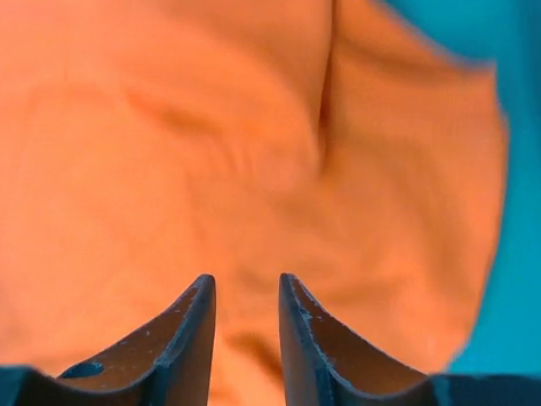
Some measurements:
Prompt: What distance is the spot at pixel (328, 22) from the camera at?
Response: 214mm.

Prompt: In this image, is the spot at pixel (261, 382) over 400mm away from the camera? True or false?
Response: False.

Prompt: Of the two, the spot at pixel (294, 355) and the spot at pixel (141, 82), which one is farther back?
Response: The spot at pixel (141, 82).

